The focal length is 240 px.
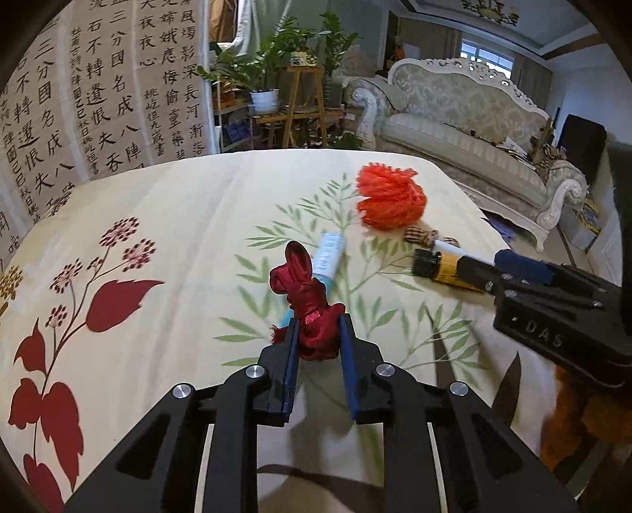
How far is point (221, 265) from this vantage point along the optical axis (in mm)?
182

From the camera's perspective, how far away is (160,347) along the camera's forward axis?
0.422 ft

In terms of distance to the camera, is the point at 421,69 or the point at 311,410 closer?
the point at 311,410

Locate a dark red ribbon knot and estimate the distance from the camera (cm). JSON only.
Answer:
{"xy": [302, 276], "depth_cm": 13.2}

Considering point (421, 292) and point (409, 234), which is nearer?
point (421, 292)

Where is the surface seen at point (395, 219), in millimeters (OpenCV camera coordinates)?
(68, -41, 206)

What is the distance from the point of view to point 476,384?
12.2cm

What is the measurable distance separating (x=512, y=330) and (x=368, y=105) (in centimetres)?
174.3

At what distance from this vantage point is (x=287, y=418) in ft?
0.211

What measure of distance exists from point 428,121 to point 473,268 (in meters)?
1.714

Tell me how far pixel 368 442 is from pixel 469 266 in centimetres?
12.5

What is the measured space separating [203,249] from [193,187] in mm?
127

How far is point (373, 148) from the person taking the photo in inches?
61.29

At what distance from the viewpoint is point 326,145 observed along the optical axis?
136.5 cm

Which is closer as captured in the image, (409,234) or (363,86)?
(409,234)

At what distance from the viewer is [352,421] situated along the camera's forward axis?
0.364ft

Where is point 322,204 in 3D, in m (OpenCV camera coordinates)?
(0.004, -0.064, 0.249)

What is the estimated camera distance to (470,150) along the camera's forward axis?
3.906ft

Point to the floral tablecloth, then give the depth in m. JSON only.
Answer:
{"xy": [158, 221], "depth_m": 0.219}
